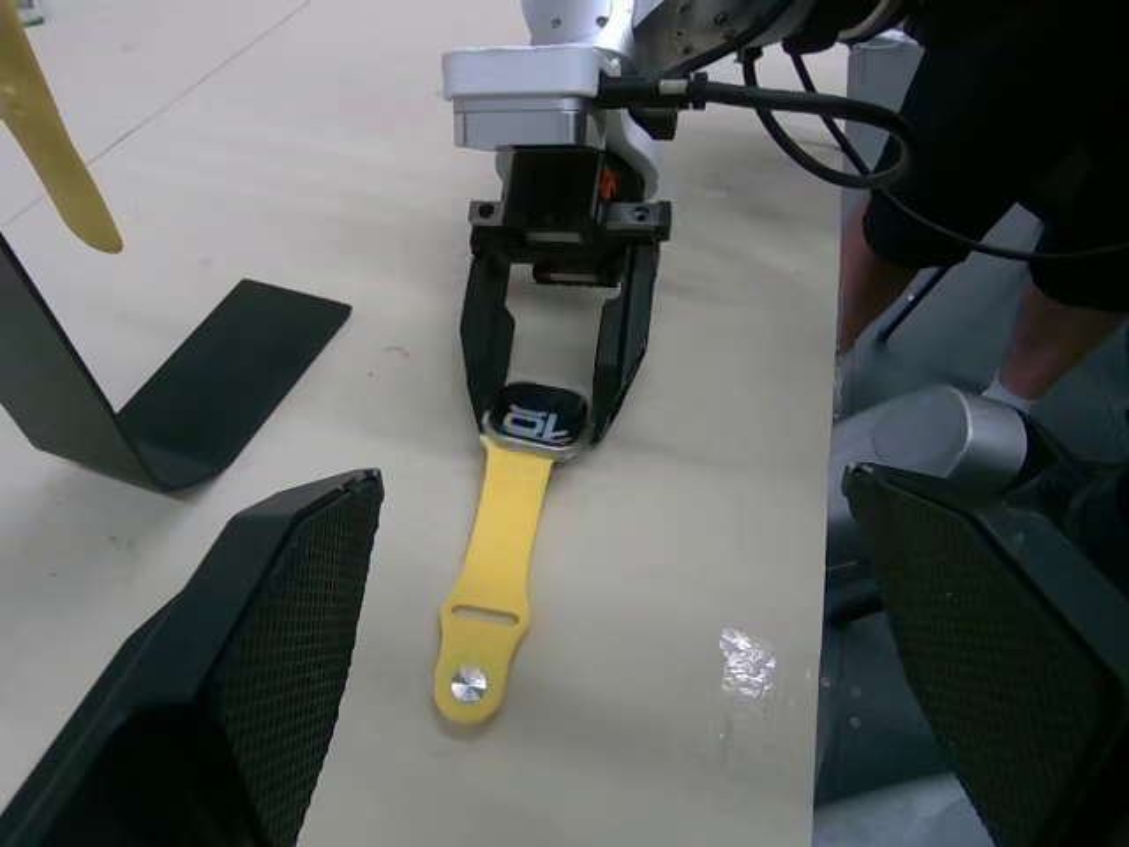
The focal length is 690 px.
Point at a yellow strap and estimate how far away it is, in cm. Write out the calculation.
Location: (484, 616)
Edge pixels: (459, 722), (525, 453)
Apparent size = sqrt((525 - 459)^2 + (722 - 453)^2) = 277 px
True size ≈ 9.5 cm
Distance = focal length * true size / apparent size = 690 * 9.5 / 277 = 23.7 cm
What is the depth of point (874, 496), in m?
0.091
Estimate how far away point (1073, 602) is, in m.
0.063
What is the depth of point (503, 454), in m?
0.256
